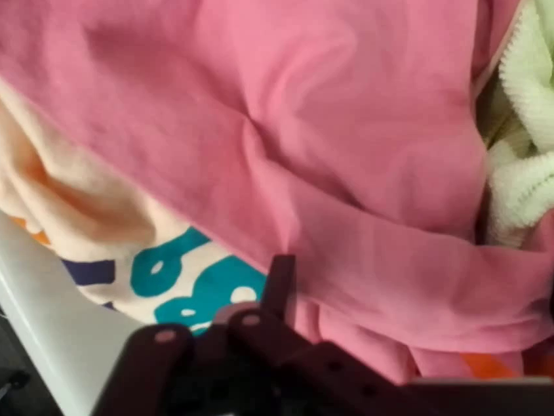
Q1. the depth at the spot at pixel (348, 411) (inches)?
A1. Maybe 3.1 inches.

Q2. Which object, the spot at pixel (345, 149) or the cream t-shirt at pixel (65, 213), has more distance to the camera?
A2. Looks like the cream t-shirt at pixel (65, 213).

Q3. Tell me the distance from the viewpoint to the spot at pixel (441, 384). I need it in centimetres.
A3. The camera is 9.3 centimetres from the spot at pixel (441, 384).

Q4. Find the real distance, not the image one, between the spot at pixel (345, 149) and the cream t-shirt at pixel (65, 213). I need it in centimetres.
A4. I get 10.9 centimetres.

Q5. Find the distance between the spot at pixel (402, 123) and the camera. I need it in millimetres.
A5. It's 152 millimetres away.

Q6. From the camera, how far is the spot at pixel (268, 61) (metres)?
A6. Estimated at 0.158 metres.

